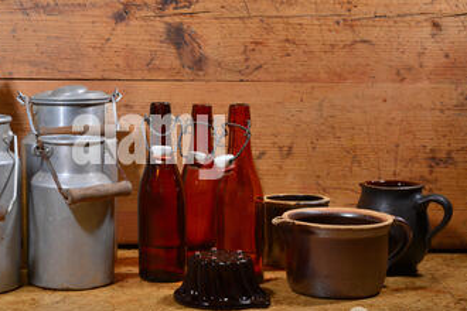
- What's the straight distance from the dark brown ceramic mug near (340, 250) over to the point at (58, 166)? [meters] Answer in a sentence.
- Measured in 3D, the distance from the dark brown ceramic mug near (340, 250) to the point at (58, 166) is 0.41 m.
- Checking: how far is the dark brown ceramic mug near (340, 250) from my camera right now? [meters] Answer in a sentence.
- The depth of the dark brown ceramic mug near (340, 250) is 1.75 m.
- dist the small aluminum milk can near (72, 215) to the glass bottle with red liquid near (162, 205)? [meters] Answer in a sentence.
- In the real scene, the small aluminum milk can near (72, 215) and the glass bottle with red liquid near (162, 205) are separated by 0.15 m, point to point.
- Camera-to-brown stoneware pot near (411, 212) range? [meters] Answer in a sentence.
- From the lens, the brown stoneware pot near (411, 212) is about 1.88 m away.
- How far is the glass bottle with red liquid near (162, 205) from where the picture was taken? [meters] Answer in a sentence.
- The glass bottle with red liquid near (162, 205) sits 1.88 m from the camera.
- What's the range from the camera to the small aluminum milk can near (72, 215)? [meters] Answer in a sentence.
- Measured from the camera, the small aluminum milk can near (72, 215) is 1.80 m away.
